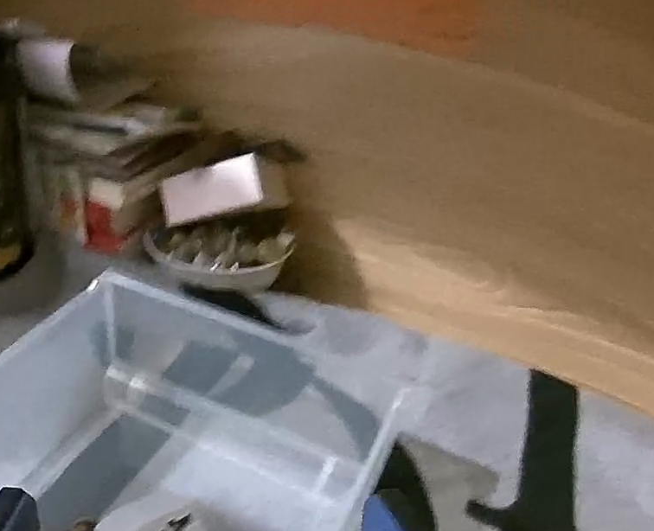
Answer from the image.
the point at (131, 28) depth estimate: 40.1 centimeters
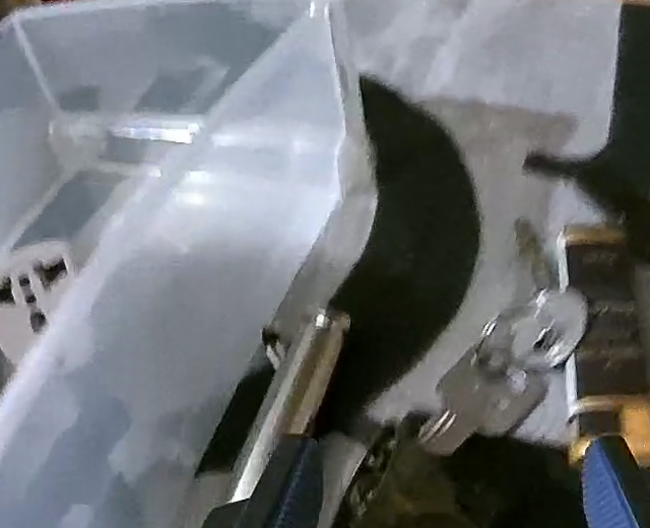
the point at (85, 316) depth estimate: 11.5 centimeters
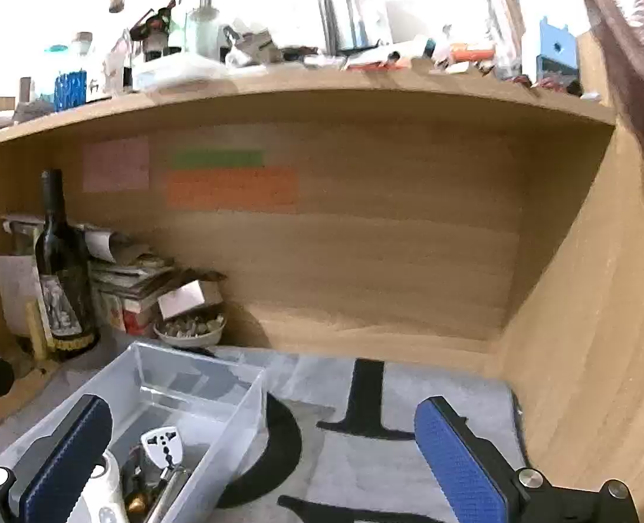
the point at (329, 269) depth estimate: 52.1 centimeters
